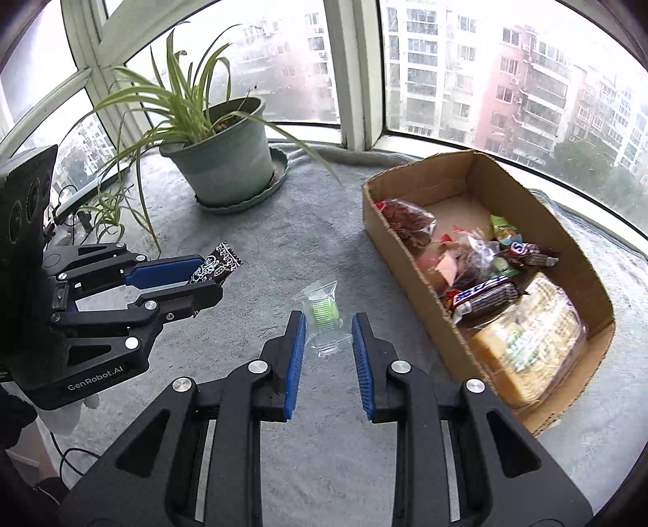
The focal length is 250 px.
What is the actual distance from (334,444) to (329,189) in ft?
0.93

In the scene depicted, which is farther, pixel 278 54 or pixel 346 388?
pixel 278 54

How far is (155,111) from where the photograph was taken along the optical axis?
0.680 ft

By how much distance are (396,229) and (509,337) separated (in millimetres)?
139

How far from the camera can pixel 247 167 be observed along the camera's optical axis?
0.28 m

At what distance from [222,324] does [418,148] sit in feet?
1.12

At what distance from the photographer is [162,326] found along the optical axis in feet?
0.38

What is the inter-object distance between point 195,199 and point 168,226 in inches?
2.46

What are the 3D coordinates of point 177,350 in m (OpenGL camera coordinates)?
(-0.153, -0.097, -0.212)

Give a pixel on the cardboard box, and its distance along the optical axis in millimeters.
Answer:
(405, 251), 171 millimeters

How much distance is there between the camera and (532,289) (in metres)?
0.16

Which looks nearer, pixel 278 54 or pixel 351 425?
pixel 351 425

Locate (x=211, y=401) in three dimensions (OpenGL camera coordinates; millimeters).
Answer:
(-36, -45, -63)

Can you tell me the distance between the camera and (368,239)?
261mm

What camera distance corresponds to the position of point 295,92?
35.3cm

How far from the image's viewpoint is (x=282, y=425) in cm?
16.5

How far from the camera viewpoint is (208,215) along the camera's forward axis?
32.5cm

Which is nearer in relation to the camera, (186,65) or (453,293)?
(453,293)
